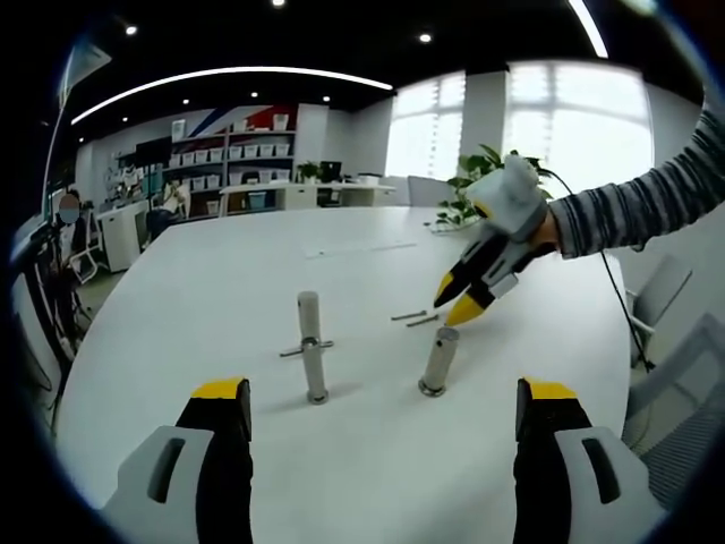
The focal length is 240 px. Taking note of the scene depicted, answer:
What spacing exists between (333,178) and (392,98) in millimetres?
2140

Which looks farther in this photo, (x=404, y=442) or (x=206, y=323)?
(x=206, y=323)

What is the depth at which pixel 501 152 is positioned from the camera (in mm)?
2183

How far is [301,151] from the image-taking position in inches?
177.52

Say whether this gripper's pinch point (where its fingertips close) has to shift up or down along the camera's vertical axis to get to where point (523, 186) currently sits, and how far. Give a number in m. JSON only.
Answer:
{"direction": "up", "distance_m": 0.143}

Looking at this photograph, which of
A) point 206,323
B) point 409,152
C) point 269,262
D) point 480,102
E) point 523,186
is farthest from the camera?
point 409,152

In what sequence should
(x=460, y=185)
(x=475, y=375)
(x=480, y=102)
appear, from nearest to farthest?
(x=475, y=375) < (x=460, y=185) < (x=480, y=102)

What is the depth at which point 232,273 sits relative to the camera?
37.5cm

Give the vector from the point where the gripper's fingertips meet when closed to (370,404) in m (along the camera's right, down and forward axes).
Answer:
(-0.009, 0.047, 0.067)

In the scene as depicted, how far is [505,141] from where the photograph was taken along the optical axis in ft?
6.93

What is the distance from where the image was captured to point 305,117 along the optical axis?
14.056ft

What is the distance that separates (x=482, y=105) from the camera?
7.182 ft

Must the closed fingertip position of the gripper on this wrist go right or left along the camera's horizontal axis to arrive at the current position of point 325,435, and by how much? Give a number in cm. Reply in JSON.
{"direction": "left", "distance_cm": 4.3}

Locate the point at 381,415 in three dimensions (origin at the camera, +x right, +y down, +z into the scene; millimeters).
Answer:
(3, 112, 173)

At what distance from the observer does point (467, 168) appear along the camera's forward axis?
83.9 centimetres

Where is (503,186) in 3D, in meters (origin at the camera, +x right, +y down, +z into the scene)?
(0.120, -0.088, 0.196)

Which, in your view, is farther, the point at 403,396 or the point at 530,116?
the point at 530,116

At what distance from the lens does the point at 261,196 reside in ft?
13.10

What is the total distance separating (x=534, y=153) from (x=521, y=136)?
25.7cm

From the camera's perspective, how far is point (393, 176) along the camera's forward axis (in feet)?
13.22

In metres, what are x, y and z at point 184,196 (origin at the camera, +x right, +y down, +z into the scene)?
(-3.231, -1.359, 2.865)

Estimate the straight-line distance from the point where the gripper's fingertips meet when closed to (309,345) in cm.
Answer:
6.5

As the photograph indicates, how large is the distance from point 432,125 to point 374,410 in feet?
12.77

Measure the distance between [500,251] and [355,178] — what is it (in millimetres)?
3842

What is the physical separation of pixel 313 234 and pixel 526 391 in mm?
635

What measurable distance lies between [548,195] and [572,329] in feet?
1.93

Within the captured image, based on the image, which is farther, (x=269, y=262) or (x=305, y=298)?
(x=269, y=262)
